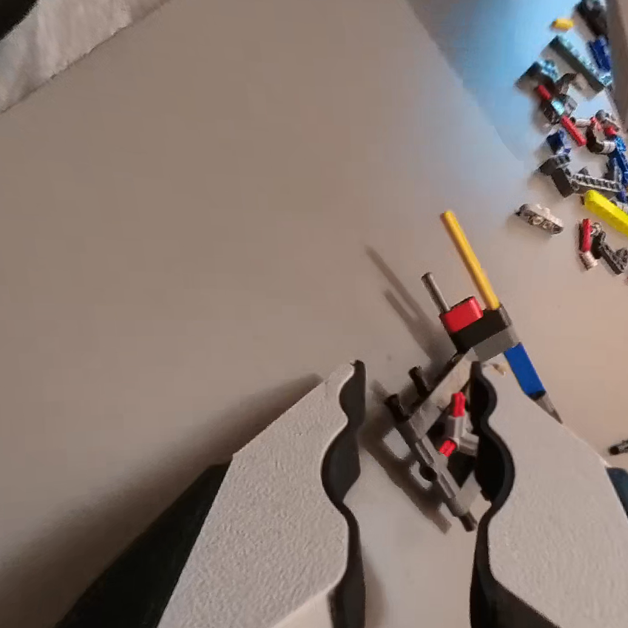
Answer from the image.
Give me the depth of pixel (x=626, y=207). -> Approximately 30.9 cm
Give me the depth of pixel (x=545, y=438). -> Approximately 8.9 cm
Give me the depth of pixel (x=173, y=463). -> Approximately 13.5 cm
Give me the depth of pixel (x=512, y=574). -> Approximately 6.2 cm
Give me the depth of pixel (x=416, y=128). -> Approximately 24.3 cm
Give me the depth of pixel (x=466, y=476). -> Approximately 16.2 cm
